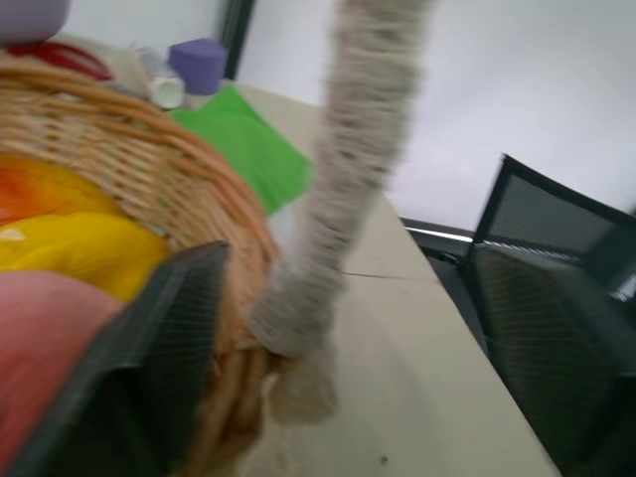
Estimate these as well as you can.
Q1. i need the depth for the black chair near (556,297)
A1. 7.0 centimeters

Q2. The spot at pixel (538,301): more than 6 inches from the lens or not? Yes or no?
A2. no

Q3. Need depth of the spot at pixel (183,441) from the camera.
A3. 7.3 centimeters

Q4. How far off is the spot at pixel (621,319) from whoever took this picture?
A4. 6.3 centimeters

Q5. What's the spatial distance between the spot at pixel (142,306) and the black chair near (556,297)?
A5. 7.3 centimeters

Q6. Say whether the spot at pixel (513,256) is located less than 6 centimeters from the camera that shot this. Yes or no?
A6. no

